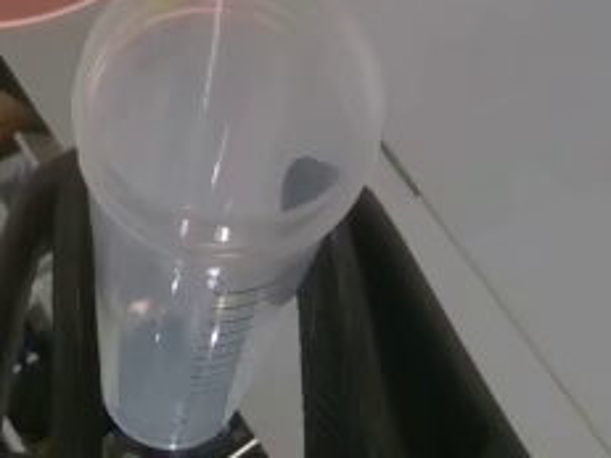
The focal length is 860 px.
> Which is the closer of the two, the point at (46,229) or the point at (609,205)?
The point at (46,229).
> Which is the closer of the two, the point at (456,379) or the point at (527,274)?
The point at (456,379).
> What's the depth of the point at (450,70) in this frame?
15.0 inches.
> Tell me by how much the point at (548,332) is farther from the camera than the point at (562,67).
3.3 inches.
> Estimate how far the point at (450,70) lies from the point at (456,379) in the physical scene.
12.0 inches.
